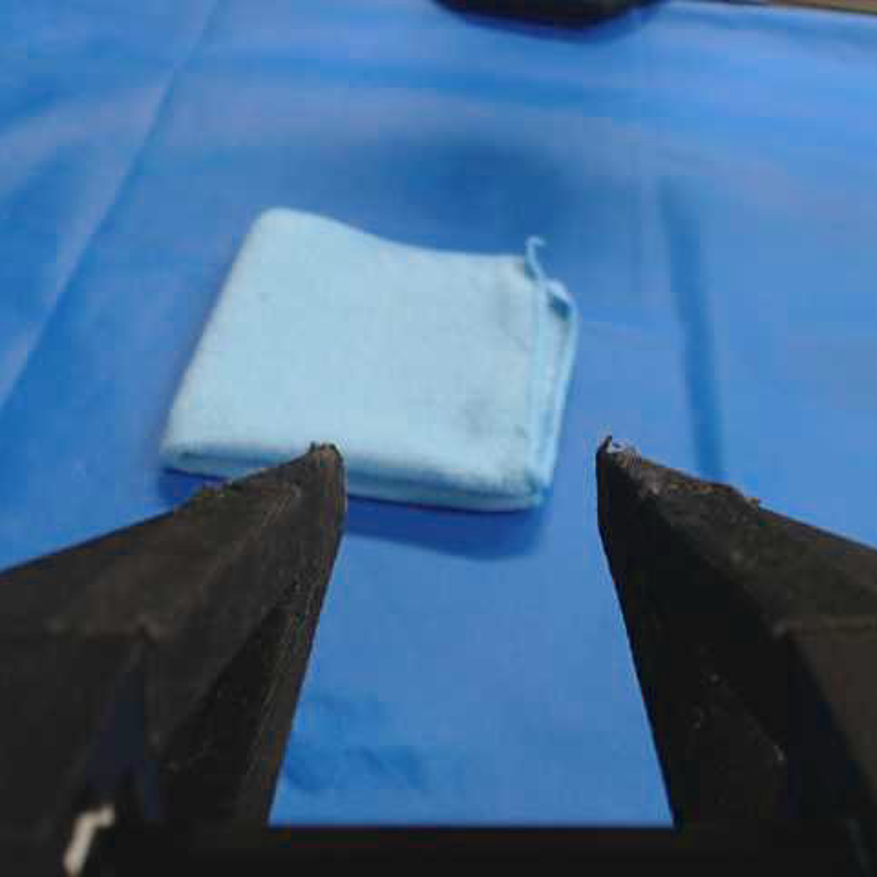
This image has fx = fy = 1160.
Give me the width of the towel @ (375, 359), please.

156 mm

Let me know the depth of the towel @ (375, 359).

481 mm

